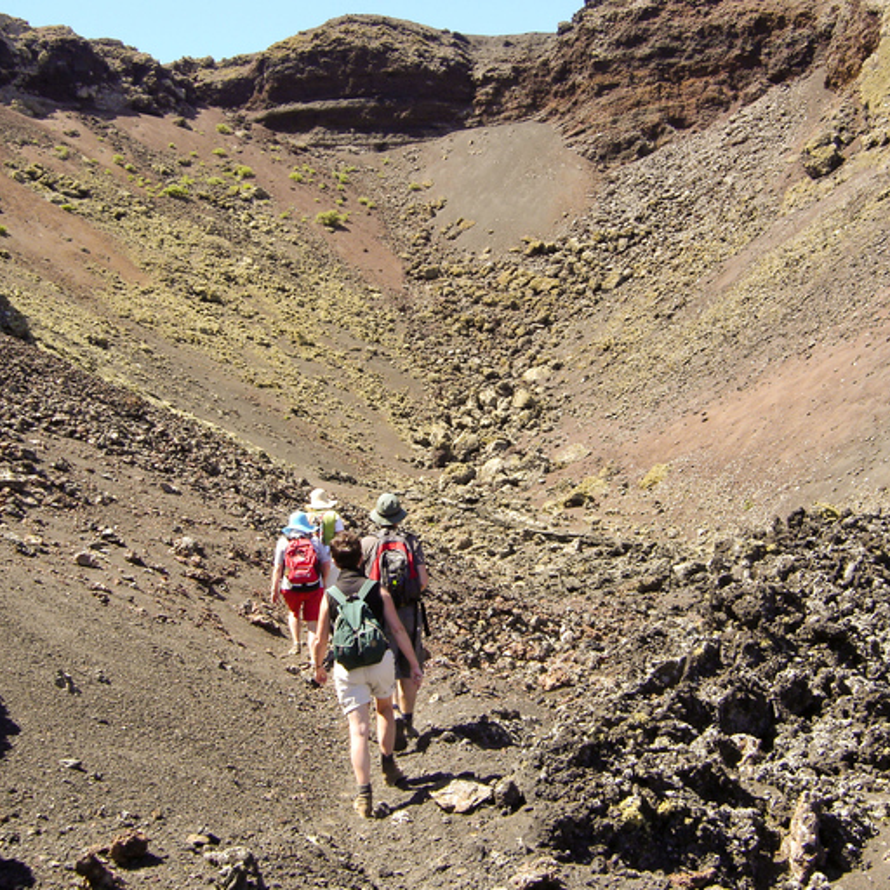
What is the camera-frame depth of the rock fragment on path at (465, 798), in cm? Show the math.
Edges: (443, 810), (489, 785)
Real size across the view ~ 31.7 cm
Size in pixels = sqrt((489 - 443)**2 + (810 - 785)**2) = 52 px
Focal length ~ 940 px
Depth = focal length * real size / size in pixels = 940 * 31.7 / 52 = 573.0 cm
